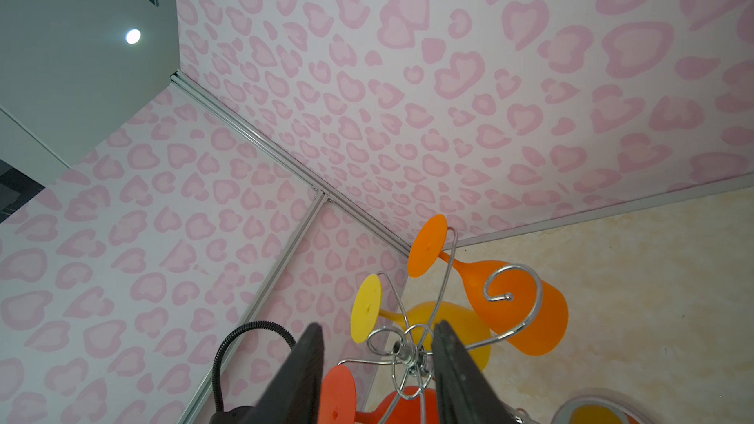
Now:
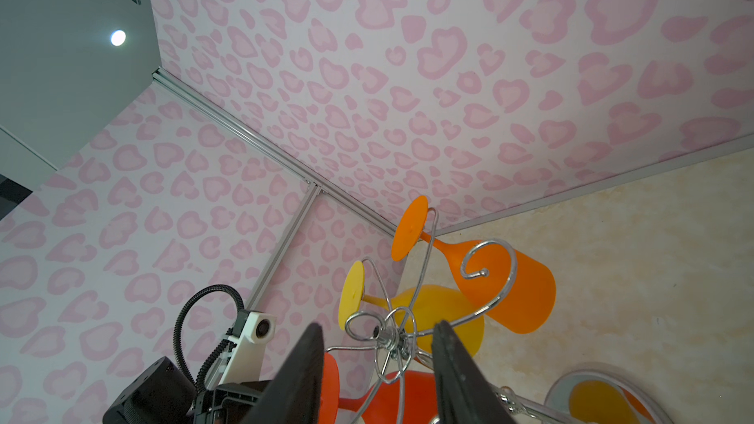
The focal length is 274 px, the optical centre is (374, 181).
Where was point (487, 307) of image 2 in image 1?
[512, 332]
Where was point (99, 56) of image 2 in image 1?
[114, 53]
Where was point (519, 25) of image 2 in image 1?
[536, 54]
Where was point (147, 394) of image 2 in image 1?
moved
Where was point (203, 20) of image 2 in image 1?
[227, 29]
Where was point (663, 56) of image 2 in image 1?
[676, 93]
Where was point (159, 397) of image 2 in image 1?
moved
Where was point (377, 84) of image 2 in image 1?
[392, 100]
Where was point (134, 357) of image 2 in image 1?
[136, 357]
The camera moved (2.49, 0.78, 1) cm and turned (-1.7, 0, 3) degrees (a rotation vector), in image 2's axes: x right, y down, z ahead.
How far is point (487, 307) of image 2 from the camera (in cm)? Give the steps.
Same point in image 1: (512, 332)
Lens distortion: small, but non-square pixels can throw off triangulation
Depth: about 17.3 cm
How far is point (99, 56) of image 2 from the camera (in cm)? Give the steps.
Same point in image 1: (114, 53)
Lens distortion: small, but non-square pixels can throw off triangulation
Depth: about 192.4 cm
